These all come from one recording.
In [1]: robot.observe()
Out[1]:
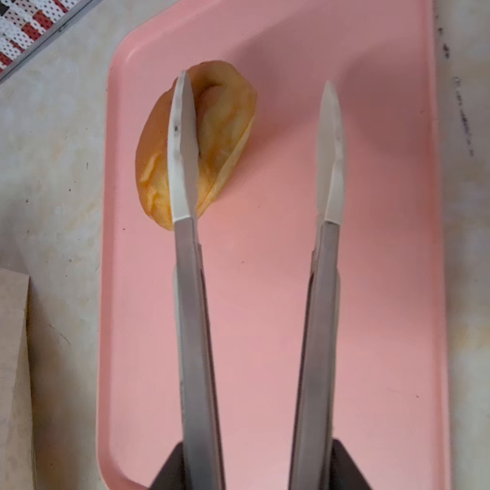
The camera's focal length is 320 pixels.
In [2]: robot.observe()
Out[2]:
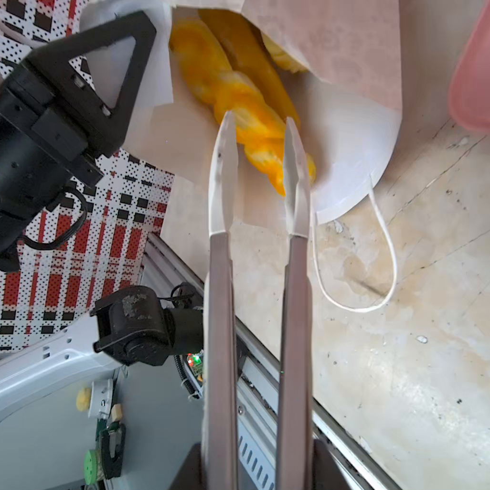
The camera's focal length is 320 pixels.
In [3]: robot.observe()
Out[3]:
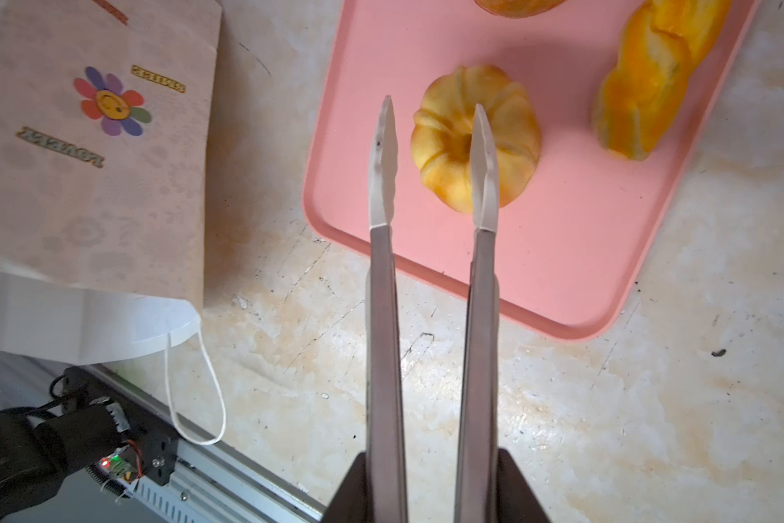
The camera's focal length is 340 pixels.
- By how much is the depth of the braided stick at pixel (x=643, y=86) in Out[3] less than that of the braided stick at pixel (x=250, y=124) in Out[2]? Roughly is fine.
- 8 cm
